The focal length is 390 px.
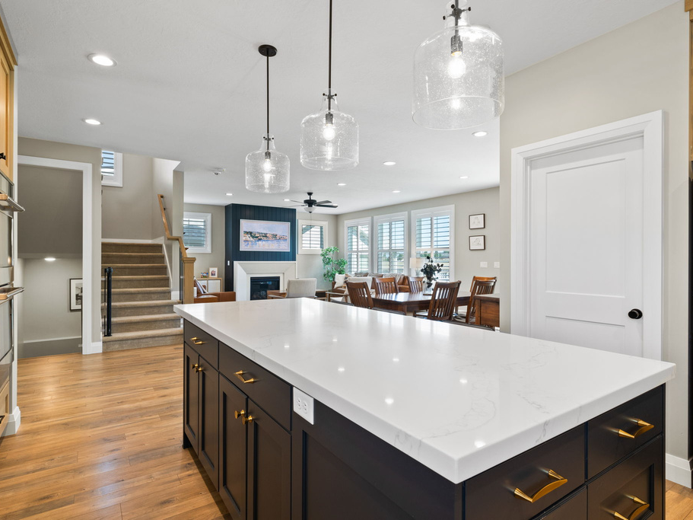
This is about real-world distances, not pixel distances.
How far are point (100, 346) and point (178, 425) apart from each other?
276 cm

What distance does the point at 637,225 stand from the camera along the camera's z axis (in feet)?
7.41

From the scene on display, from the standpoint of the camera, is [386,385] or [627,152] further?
[627,152]

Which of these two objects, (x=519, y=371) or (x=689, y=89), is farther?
(x=689, y=89)

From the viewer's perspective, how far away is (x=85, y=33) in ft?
7.98

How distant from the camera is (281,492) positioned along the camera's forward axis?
46.7 inches

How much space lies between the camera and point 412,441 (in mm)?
660

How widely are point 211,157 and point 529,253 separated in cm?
425

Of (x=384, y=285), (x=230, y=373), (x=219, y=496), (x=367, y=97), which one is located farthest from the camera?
(x=384, y=285)

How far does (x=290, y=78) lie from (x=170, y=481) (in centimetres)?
275

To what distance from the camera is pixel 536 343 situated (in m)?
1.44

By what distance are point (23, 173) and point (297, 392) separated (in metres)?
5.47

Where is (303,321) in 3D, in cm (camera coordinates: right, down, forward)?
(-21, 31, 194)

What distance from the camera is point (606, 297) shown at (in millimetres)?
2417

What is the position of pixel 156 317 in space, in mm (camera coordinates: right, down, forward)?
(-2665, 800, 5507)

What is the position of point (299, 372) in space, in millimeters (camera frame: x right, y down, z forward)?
(-125, 297, 1035)

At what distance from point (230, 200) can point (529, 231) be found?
761cm

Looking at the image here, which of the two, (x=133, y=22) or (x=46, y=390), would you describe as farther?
(x=46, y=390)

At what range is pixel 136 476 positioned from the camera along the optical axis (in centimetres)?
212

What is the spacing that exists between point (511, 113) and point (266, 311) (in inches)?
90.0

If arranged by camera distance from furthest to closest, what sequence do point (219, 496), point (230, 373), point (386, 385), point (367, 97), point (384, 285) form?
point (384, 285) → point (367, 97) → point (219, 496) → point (230, 373) → point (386, 385)

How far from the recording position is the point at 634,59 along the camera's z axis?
2258 mm

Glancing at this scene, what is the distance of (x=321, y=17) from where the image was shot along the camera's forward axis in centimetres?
225
